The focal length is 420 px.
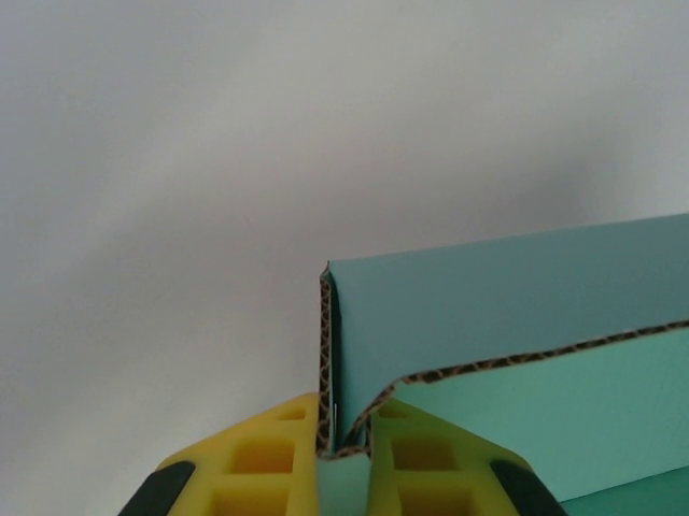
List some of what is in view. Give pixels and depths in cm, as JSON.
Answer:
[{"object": "paper box", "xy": [517, 312], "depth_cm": 6.6}]

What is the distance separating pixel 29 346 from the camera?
183 millimetres

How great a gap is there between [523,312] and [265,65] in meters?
0.163

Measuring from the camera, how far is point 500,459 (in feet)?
0.209

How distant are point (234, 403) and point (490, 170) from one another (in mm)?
149

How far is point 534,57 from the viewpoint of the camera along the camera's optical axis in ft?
0.598

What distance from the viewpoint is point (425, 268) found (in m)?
0.084

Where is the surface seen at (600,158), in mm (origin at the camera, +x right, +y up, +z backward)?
(112, 43, -181)

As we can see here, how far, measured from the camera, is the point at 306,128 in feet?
0.601

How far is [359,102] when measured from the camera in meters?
0.183

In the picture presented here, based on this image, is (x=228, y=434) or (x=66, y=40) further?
(x=66, y=40)

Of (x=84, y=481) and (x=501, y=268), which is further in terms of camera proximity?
(x=84, y=481)

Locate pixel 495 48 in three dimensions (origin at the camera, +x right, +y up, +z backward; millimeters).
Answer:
(68, 91, -183)

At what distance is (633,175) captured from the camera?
7.11 inches

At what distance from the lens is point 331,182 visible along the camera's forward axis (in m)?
0.183

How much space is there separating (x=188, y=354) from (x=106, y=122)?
0.356 feet

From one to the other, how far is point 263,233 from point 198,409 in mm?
81

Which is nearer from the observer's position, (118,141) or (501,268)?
(501,268)
